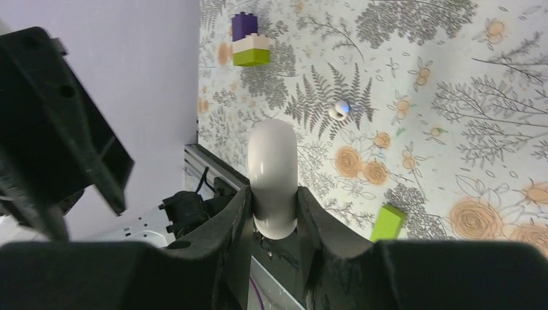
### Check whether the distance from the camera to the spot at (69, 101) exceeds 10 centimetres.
Yes

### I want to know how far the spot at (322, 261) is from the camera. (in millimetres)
61 millimetres

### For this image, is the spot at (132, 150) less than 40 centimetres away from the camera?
No

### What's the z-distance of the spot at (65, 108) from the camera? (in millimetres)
160 millimetres

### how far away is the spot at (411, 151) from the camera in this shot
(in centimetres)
29 centimetres

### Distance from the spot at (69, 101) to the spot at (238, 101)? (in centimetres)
39 centimetres

